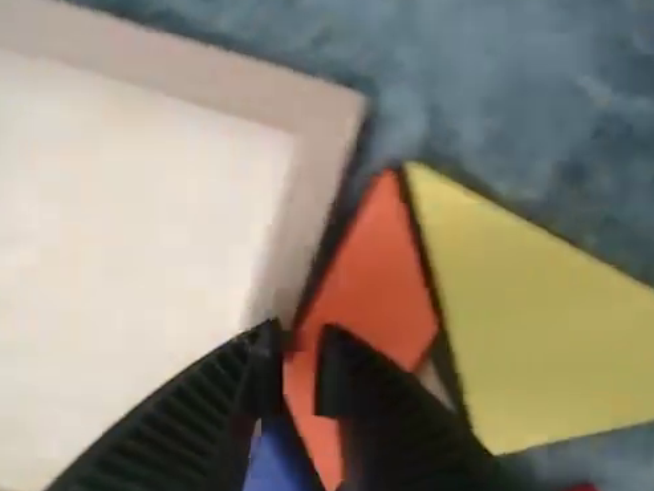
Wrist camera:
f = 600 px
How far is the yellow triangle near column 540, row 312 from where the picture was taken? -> Roughly 126 mm from the viewpoint.
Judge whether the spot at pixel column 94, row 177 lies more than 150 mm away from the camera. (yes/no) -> no
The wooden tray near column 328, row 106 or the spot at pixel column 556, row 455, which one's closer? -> It looks like the wooden tray near column 328, row 106 is nearer.
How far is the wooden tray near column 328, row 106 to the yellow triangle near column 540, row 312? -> Best guess: 61 mm.
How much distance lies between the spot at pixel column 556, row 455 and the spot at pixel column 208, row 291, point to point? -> 90 mm or so.
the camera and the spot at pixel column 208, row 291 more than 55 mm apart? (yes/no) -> yes
